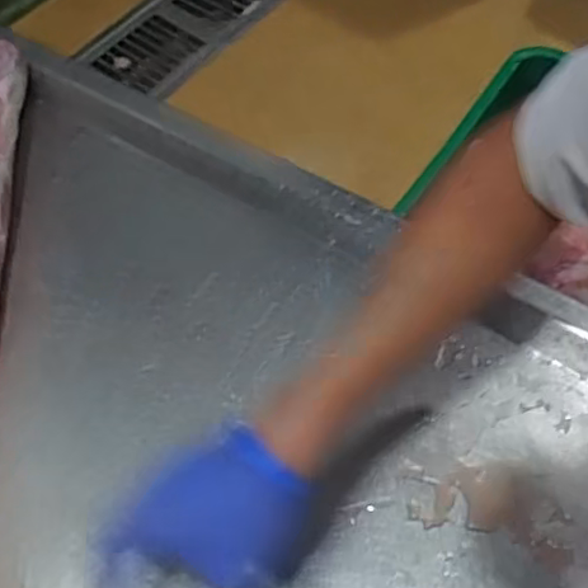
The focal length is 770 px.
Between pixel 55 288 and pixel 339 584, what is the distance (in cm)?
35.8

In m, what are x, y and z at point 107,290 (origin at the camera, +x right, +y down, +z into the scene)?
(-0.160, -0.003, 0.707)

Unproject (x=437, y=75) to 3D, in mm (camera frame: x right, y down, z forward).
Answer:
(406, -608, 2109)

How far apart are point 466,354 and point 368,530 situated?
0.530 ft

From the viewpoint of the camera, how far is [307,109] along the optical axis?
6.716ft

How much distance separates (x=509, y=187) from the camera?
0.45 metres

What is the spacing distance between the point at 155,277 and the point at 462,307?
334 millimetres

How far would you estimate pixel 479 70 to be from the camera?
2.15m

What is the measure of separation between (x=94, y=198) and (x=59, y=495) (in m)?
0.28

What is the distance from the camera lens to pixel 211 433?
62.0 centimetres

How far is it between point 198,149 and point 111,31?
158.0 centimetres

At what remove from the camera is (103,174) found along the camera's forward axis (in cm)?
78.0

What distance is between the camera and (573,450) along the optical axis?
1.868ft

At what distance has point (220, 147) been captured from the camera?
751mm

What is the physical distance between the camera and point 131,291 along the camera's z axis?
0.70 m

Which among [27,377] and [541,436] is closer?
[541,436]

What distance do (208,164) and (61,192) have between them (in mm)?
143

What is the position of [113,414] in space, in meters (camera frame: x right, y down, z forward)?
(-0.144, 0.099, 0.657)

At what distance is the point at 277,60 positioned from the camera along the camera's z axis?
79.84 inches
